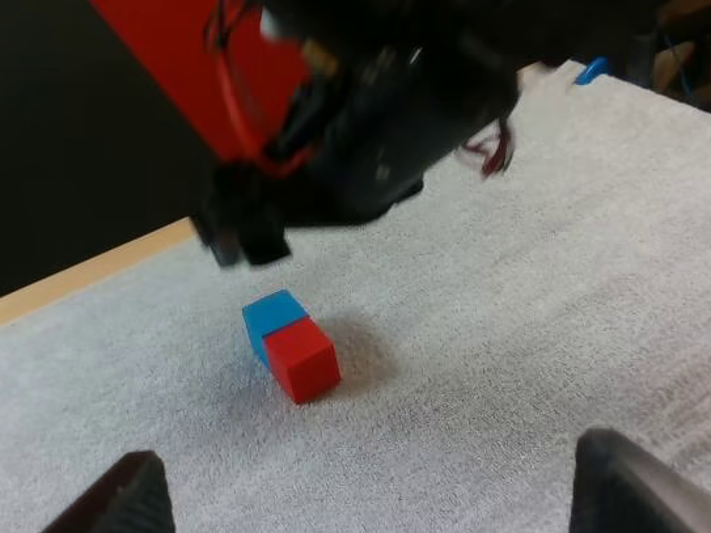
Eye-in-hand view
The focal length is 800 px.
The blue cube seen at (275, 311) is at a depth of 24.0 in.
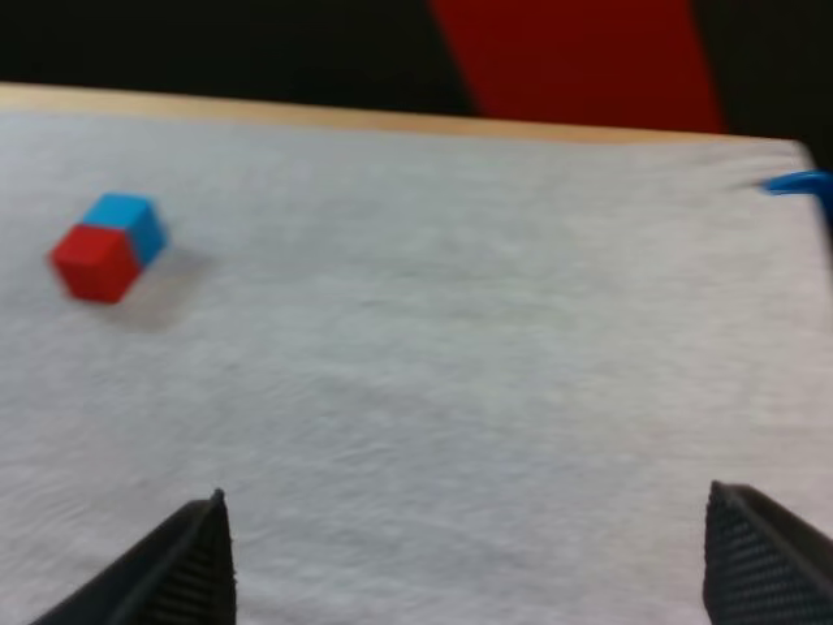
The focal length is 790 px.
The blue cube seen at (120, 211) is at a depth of 23.2 in.
